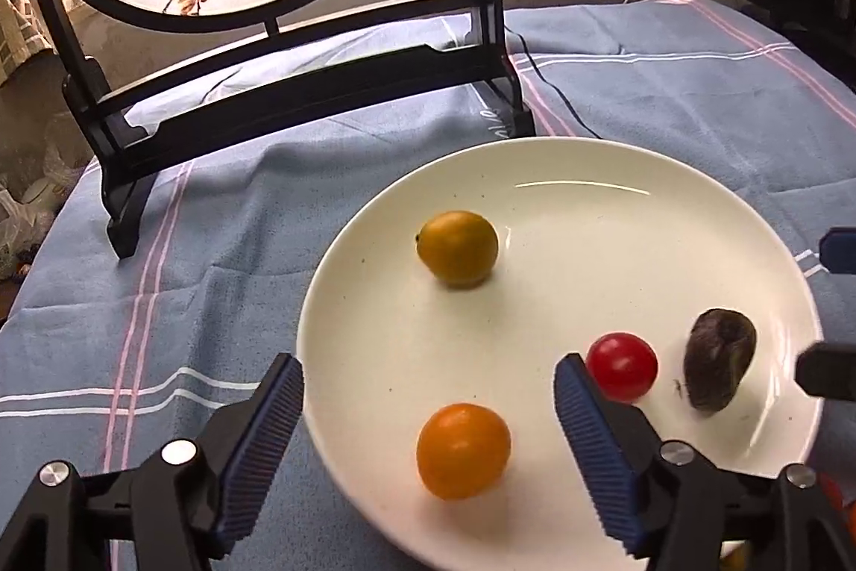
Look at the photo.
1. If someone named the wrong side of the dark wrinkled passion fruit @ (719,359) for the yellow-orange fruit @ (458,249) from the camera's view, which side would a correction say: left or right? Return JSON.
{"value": "left"}
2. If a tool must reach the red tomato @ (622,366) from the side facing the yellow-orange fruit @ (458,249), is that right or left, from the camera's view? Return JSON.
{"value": "left"}
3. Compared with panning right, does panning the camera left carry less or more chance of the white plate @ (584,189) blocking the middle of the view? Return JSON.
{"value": "less"}
